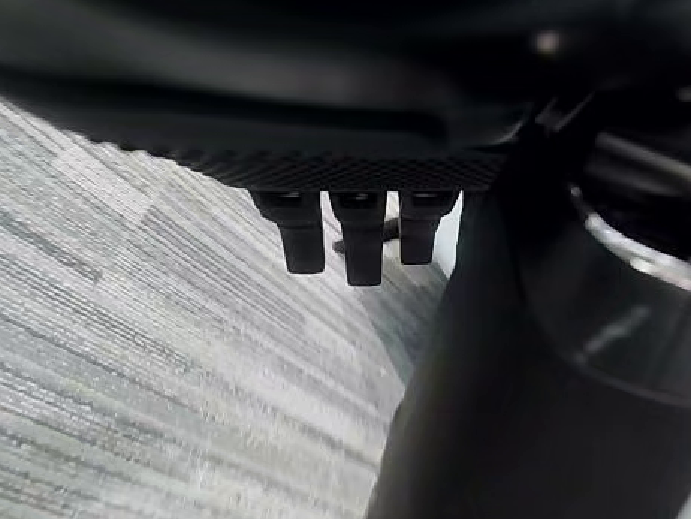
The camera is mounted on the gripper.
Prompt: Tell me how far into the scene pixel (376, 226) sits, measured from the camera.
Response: It's 0.143 meters away.

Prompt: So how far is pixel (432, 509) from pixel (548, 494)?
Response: Straight line: 0.023 meters.

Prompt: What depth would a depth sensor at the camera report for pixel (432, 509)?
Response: 0.079 meters.

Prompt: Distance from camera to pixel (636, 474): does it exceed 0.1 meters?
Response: No.

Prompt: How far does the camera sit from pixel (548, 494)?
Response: About 0.064 meters from the camera.

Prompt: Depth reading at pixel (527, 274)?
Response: Estimated at 0.058 meters.

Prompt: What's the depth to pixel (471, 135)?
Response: I'd say 0.063 meters.

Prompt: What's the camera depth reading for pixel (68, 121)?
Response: 0.067 meters from the camera.

